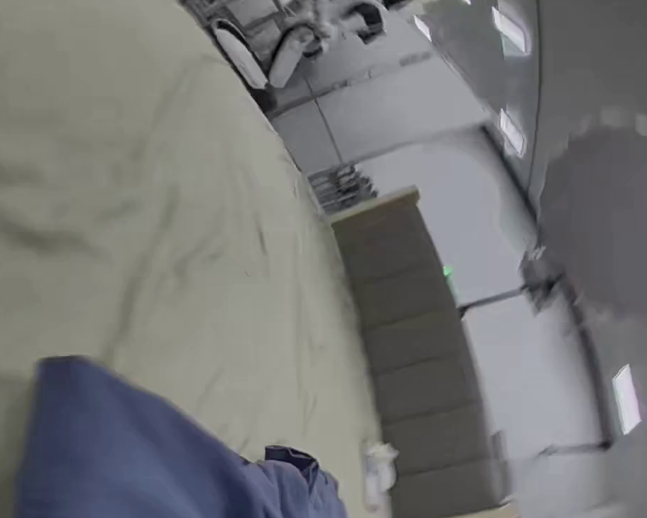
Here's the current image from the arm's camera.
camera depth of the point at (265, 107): 277.7 cm
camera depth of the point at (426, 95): 328.7 cm
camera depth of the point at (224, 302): 36.9 cm
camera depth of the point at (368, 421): 102.1 cm
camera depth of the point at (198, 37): 74.9 cm
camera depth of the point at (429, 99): 325.1 cm
